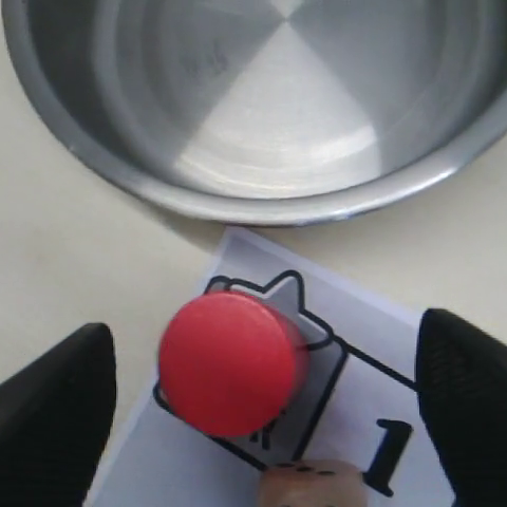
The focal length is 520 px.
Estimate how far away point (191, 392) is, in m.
0.121
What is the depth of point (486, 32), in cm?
18.0
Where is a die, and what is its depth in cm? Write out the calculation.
Pixel: (314, 487)
Opposite edges: (260, 483), (363, 483)
Span in pixels = 363 - 260 = 103 px
Actual span ~ 2.9 cm
Depth = focal length * actual span / span in pixels = 520 * 2.9 / 103 = 14.6 cm
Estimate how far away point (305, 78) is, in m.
0.193
